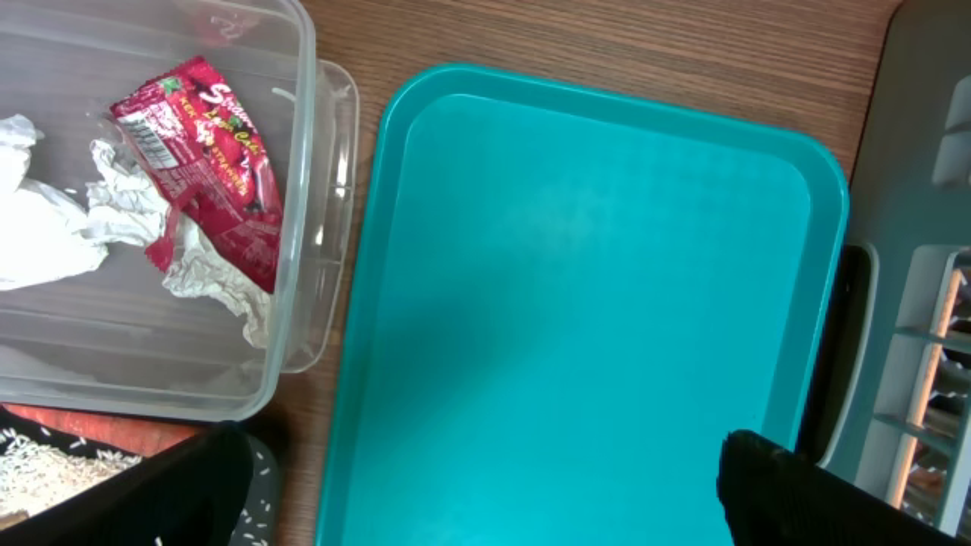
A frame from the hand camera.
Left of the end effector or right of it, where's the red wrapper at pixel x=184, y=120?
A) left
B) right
A
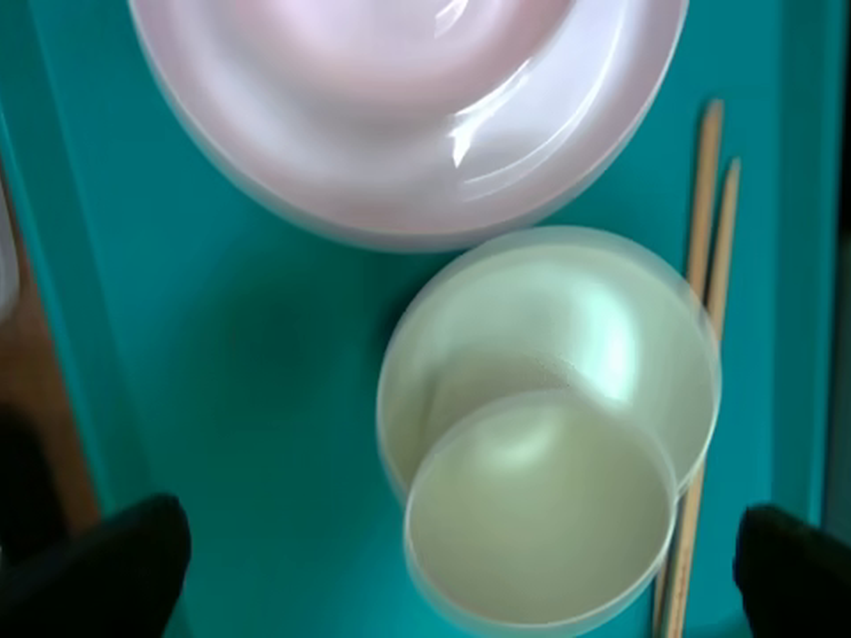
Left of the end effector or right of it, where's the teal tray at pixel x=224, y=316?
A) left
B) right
A
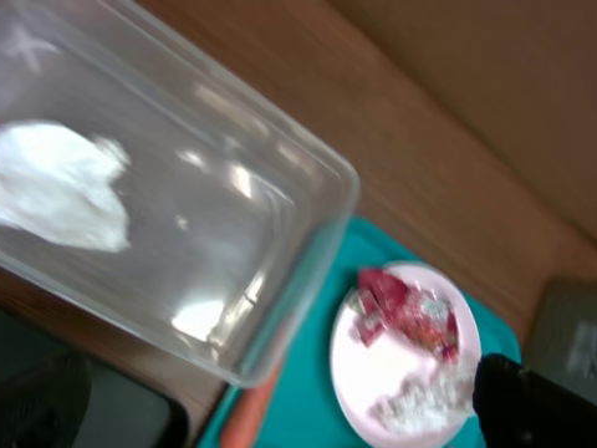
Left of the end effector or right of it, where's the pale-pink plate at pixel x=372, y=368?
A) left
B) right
B
